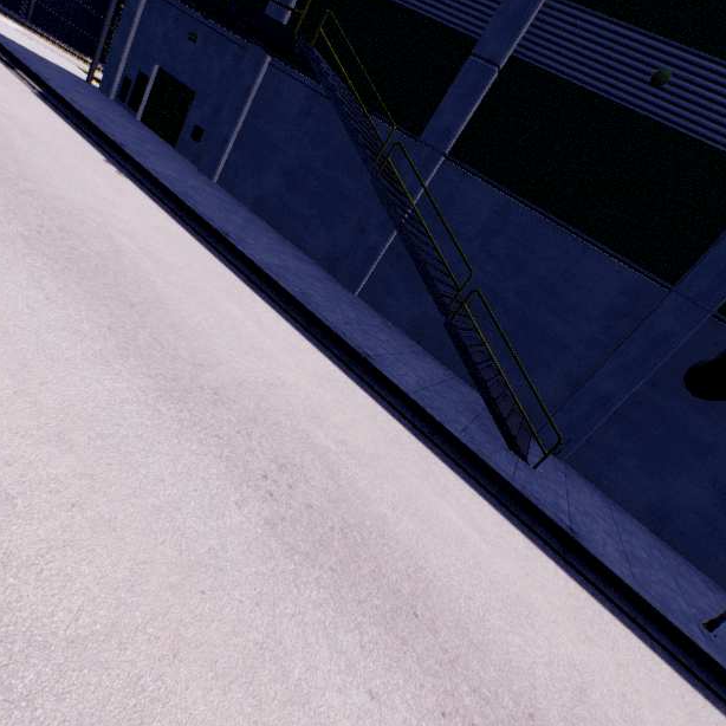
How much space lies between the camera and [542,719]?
334 cm

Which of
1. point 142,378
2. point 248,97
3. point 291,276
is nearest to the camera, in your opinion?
point 142,378

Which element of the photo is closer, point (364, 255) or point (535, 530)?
point (535, 530)

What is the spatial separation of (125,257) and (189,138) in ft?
42.2

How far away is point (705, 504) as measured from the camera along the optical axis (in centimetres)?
905

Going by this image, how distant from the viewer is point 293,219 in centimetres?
1390

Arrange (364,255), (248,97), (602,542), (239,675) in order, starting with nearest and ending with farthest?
(239,675) < (602,542) < (364,255) < (248,97)

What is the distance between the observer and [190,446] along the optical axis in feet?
12.1

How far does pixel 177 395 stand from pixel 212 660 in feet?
8.52

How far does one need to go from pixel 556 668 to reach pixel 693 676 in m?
3.39

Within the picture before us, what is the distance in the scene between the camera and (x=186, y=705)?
6.90ft

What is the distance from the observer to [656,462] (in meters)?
9.44

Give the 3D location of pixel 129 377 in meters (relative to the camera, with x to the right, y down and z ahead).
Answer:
(-2.43, 0.16, 3.98)

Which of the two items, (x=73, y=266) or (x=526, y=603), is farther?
(x=73, y=266)

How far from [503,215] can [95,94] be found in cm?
1806

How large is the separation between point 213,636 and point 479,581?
3204mm

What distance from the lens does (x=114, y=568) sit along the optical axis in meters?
2.46

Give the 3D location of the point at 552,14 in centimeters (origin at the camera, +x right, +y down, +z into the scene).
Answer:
(496, -910, 995)

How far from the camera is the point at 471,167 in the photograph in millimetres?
11051

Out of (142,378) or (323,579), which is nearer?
(323,579)

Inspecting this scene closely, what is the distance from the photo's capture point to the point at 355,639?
2.98m

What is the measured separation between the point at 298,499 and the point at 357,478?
1.07m

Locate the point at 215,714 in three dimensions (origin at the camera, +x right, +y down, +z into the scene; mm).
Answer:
(-838, 2004, 2140)
